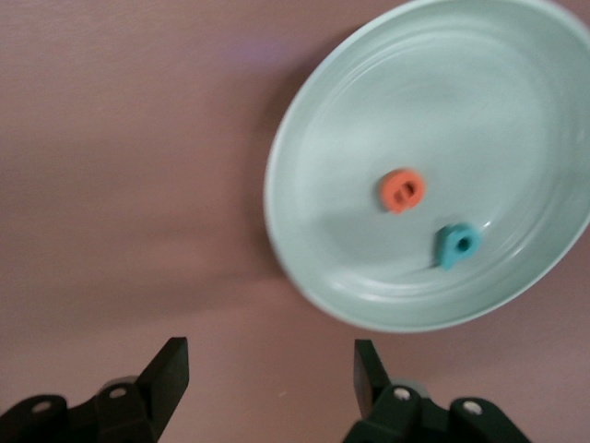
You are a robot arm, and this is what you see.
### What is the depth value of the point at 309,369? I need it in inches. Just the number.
11.4

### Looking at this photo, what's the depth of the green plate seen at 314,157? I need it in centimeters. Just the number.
20.2

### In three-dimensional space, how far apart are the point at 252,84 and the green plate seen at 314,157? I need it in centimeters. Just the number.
5.2

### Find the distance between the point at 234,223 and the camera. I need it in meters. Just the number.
0.227

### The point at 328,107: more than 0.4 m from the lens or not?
no

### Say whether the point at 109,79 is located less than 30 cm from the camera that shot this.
yes

